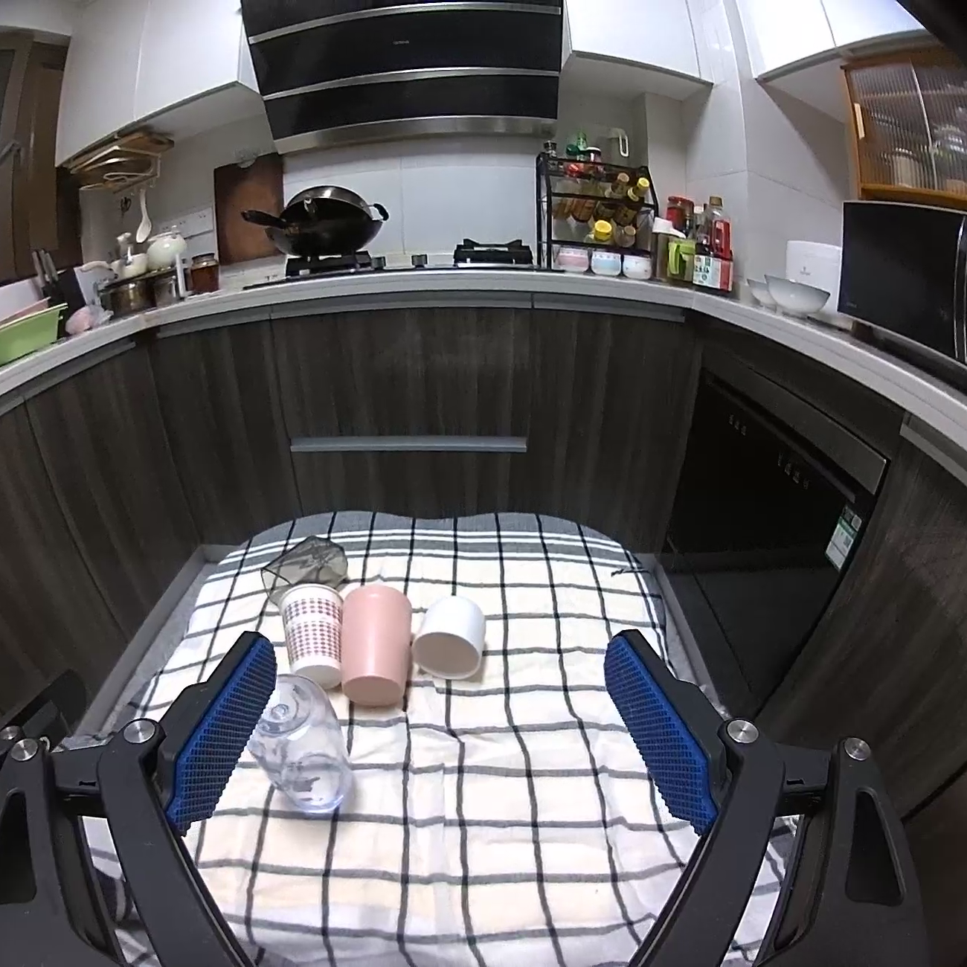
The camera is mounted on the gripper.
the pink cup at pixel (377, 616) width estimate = 66 millimetres.
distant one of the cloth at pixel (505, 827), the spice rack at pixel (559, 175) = The spice rack.
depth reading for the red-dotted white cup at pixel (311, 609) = 445 millimetres.
